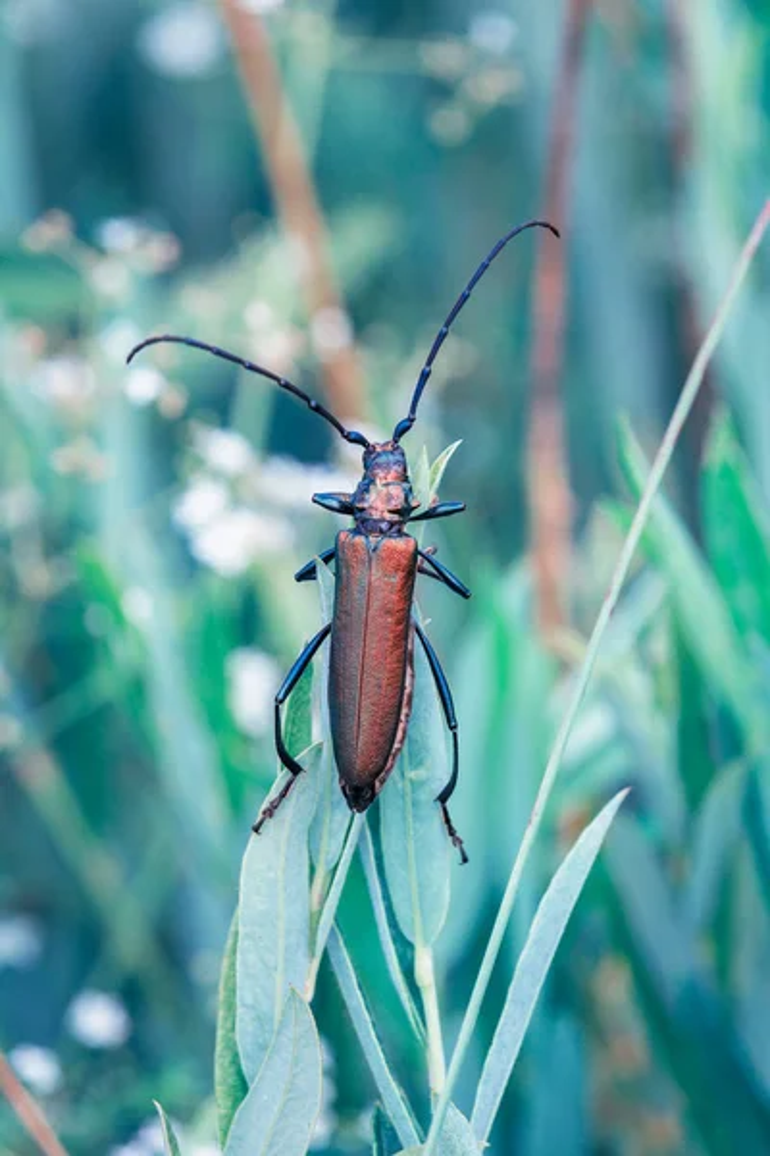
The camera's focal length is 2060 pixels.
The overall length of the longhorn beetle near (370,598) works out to 0.046 m.
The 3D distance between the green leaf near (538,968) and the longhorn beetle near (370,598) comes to 0.037 m.
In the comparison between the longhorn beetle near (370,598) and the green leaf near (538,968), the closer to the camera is the green leaf.
